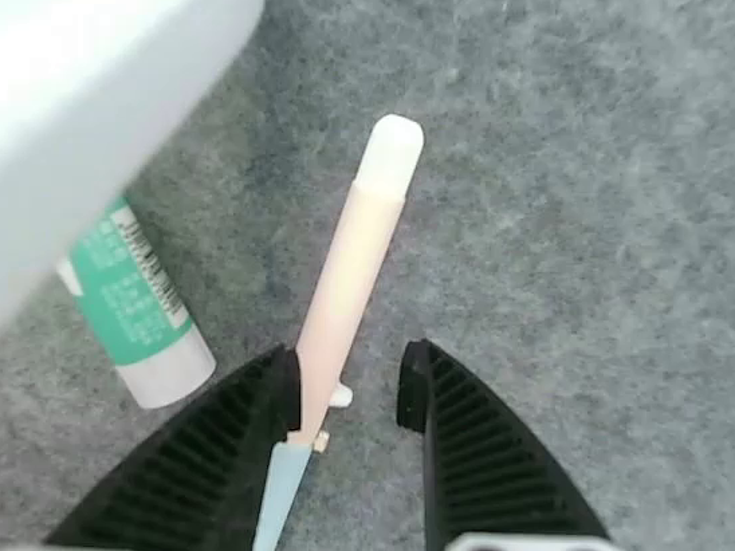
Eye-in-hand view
Operator: Using depth, how far is the point at (195, 471) from the point at (244, 156) (cm)? No need to be exact.
Robot: 7 cm
Operator: Let me know how far beyond the pale pen at (352, 255) the point at (633, 487) sits along the viewing direction. [cm] No need to be exact.
Robot: 3 cm
Operator: Order the point at (195, 471) and the point at (244, 156) by distance to the camera: which is closest?
Robot: the point at (195, 471)
Operator: depth from camera for the point at (299, 77)
[cm] No need to be exact.
Robot: 13 cm
Operator: Give me the depth of the point at (696, 48). [cm] No need to be exact.
Robot: 13 cm
Operator: Estimate the camera's range to the point at (545, 215). [cm] No need to be exact.
Robot: 14 cm
Operator: I want to know how far the point at (78, 338) is from the camera. [cm] No need to be exact.
Robot: 15 cm
Operator: Can you measure the pale pen at (352, 255) to the point at (545, 215) (cm)? No need to be exact.
Robot: 4 cm
